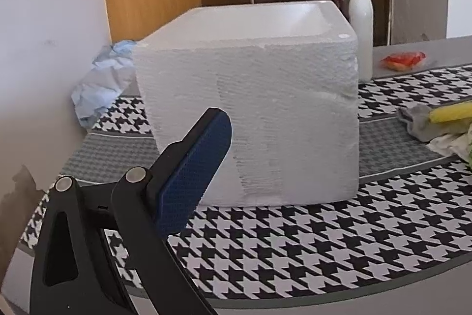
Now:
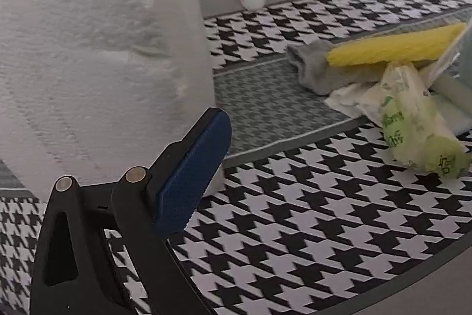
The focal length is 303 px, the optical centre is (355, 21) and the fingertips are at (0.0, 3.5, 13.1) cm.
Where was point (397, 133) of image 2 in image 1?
out of view
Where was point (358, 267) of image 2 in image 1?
[450, 242]
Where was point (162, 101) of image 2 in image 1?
[346, 126]
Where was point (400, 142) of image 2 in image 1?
out of view
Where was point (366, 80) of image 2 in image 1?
[456, 132]
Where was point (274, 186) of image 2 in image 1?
[393, 195]
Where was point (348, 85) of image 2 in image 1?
[443, 135]
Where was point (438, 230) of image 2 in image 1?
out of view
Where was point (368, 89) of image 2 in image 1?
[457, 137]
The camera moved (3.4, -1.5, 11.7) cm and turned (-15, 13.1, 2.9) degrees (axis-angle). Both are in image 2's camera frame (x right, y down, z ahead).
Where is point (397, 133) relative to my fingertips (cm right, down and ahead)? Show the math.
Same point in image 1: out of view, so can't triangulate
Depth ≈ 18.9 cm
Right of the camera ≈ 2.8 cm
Down from the camera ≈ 7.4 cm
Offset = (right, down, depth) - fingertips = (2.8, 7.4, 18.9) - (0.0, 3.5, 13.1) = (2.8, 3.9, 5.8) cm
Between the fingers? no
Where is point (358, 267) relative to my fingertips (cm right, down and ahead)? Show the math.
Same point in image 1: (450, 242)
Lens distortion: large, but it mostly cancels out here
With the camera's turn undone = (450, 242) rotated by (15, -13.1, -2.9) degrees = (377, 129)
Shift in y = 129 - 267 = -138 px
Pixels from centre = 129 - 21 = 108 px
Depth = (focal length × move down - pixels from centre × move ahead) / shift = (303 × (-1.5) - 108 × 11.7) / (-138) = (-454.5 - 1263.6) / (-138) = -1718.1 / (-138) = 12.4 cm
Right of the camera ≈ 0.2 cm
Down from the camera ≈ 13.3 cm
Offset = (right, down, depth) - fingertips = (0.2, 13.3, 12.4) - (0.0, 3.5, 13.1) = (0.2, 9.8, -0.7) cm
Between the fingers? no
